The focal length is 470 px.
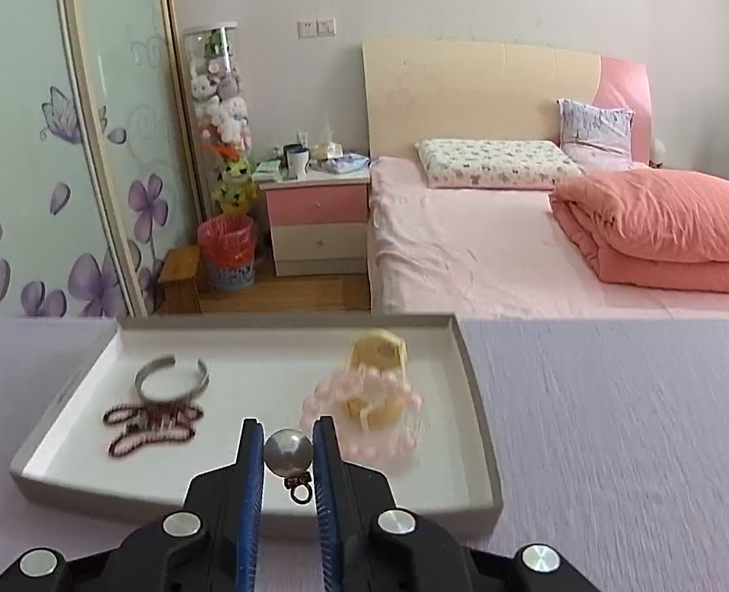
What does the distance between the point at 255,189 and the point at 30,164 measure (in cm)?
114.3

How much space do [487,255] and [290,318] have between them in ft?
3.193

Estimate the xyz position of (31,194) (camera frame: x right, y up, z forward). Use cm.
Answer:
(-90.1, 29.5, 103.7)

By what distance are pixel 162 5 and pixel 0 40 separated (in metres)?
1.173

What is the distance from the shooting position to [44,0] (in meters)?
0.967

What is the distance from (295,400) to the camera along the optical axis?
366 mm

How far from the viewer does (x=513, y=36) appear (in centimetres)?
193.8

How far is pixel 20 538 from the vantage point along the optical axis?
0.226 m

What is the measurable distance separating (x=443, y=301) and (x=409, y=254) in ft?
0.871

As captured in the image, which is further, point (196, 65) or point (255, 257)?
point (255, 257)

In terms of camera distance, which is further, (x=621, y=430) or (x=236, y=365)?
(x=236, y=365)

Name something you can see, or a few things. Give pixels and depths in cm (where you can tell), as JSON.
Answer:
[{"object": "silver cuff", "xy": [172, 381], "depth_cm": 38.4}, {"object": "grey pearl earring", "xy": [288, 453], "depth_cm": 11.6}, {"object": "dark red bead string", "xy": [153, 427]}, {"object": "pink bed", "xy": [557, 255], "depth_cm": 129.5}, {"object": "grey tray", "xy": [481, 430], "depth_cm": 30.4}, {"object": "pink bead bracelet", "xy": [366, 415]}]

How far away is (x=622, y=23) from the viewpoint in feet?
6.096

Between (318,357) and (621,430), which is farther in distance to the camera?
(318,357)

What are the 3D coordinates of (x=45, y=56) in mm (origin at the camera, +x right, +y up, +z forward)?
(-912, 743, 1028)

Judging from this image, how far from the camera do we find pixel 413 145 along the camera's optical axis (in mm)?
2123

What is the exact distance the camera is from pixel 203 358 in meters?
0.412

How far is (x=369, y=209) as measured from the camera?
1936 mm
